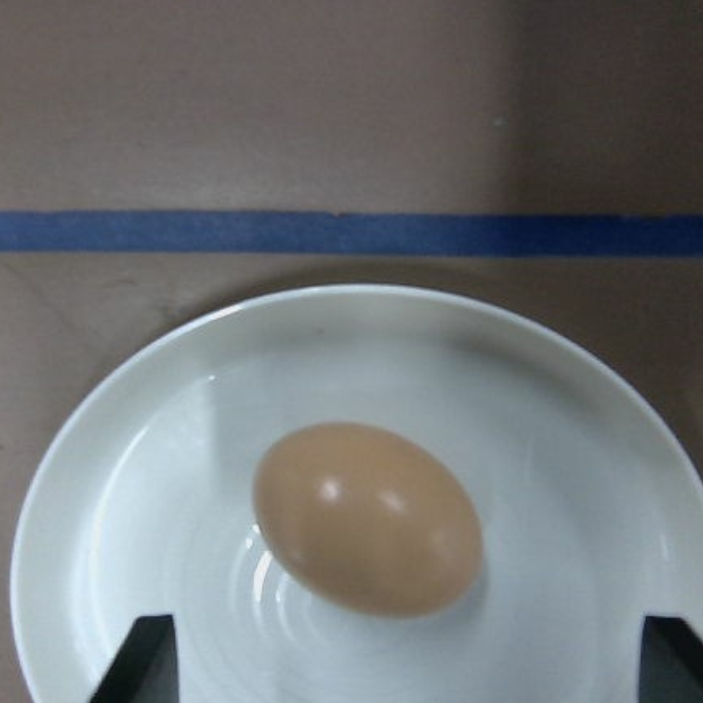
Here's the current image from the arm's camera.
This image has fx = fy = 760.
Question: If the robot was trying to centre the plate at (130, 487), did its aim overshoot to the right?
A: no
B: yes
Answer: B

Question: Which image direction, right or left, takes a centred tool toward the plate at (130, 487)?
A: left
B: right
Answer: A

